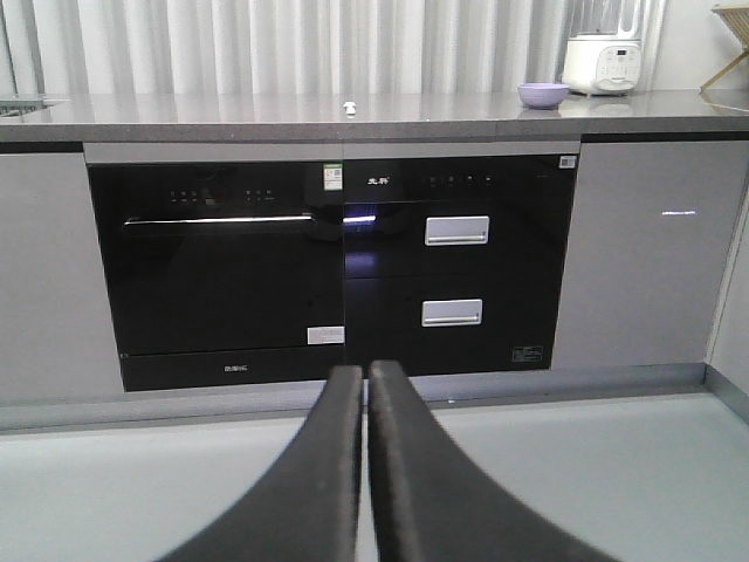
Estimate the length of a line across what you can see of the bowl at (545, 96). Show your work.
True size ≈ 11.3 cm
Edge pixels: (520, 96), (565, 96)
Apparent size = 565 - 520 = 45 px
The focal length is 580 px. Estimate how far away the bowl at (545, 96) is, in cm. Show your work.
Distance from the camera = focal length · true size / apparent size = 580 · 11.3 / 45 = 145.6 cm
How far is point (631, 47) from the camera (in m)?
1.754
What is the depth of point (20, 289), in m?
1.401
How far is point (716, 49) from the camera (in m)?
1.981
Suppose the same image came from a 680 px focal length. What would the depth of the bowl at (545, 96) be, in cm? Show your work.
Distance from the camera = focal length · true size / apparent size = 680 · 11.3 / 45 = 170.8 cm
